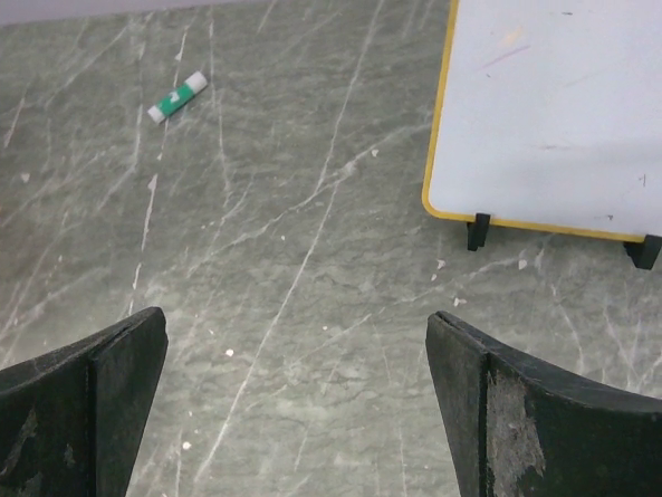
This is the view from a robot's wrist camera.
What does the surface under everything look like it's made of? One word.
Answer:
Marble
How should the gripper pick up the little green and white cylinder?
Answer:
Close the fingers gently across its narrow width, around the middle, so it doesn't roll away or get squashed.
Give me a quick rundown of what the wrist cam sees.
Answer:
A gray, marble-look surface with pale veins takes up most of the view, with a small green and white cylindrical item lying toward the upper left. A white board with a yellow edge and black supports is at the upper right. Two dark gripper fingers show at the bottom corners, with nothing held between them.
What distance is the whiteboard at (550, 112) from the robot's fingertips? Roughly is fine.
Answer:
0.35m.
